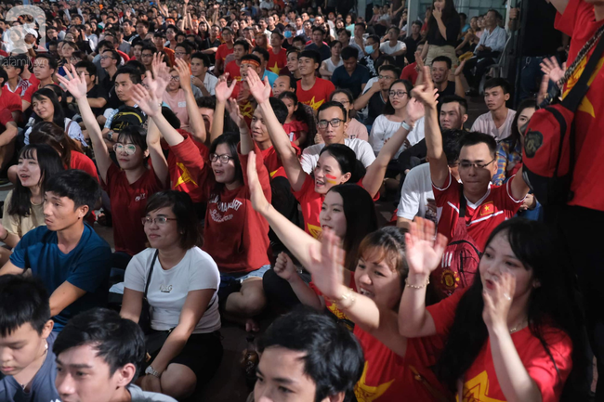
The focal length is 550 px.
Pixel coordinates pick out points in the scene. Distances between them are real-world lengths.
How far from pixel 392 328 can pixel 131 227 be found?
2.10 metres

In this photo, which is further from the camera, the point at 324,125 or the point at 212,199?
the point at 324,125

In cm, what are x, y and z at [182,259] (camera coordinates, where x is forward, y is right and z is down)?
(248, -54, 26)

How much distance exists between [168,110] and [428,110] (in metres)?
2.54

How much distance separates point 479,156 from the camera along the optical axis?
2578mm

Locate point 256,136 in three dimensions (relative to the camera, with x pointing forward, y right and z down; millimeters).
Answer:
(3641, -298, -425)

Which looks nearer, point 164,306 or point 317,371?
point 317,371

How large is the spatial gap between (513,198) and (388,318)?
1.17 meters

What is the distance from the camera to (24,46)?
384 inches

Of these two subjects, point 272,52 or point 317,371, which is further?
point 272,52

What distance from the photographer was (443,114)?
157 inches

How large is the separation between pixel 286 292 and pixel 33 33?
10.6 m

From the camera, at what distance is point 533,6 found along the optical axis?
13.5ft

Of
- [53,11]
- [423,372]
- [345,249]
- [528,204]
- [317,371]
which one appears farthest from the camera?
[53,11]

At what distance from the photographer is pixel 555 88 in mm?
1488

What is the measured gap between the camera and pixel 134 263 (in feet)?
8.23

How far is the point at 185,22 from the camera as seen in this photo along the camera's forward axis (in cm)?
1175

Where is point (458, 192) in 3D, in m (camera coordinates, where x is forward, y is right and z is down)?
(2.73, 0.78, -0.04)

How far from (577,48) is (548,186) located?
39 centimetres

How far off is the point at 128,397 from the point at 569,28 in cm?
169

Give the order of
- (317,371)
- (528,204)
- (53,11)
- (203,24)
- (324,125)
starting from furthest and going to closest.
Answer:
1. (53,11)
2. (203,24)
3. (324,125)
4. (528,204)
5. (317,371)

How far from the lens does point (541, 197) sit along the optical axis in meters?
1.45

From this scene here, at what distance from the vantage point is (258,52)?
23.8 ft
